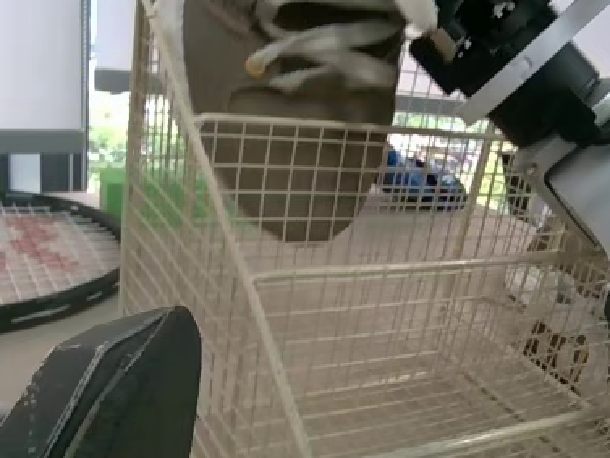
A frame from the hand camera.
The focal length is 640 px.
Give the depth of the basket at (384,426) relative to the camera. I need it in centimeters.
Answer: 37.5
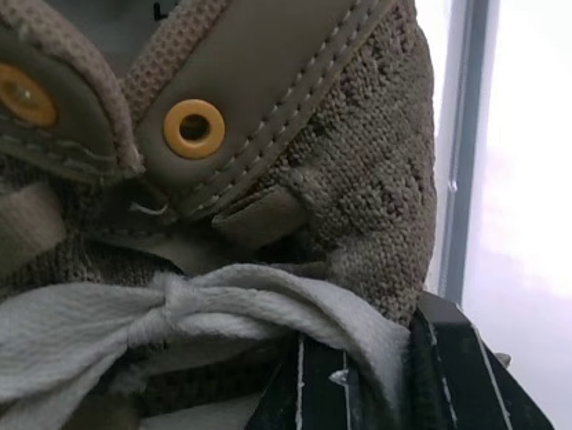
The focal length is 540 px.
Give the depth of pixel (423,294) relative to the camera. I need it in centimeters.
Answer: 9.1
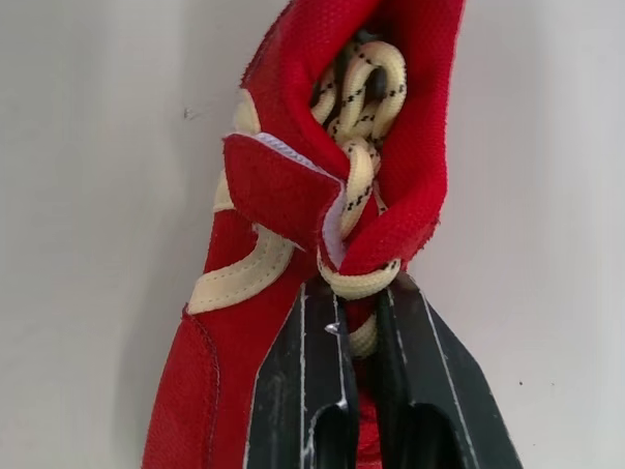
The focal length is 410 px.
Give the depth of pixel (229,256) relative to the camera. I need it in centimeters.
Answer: 10.5
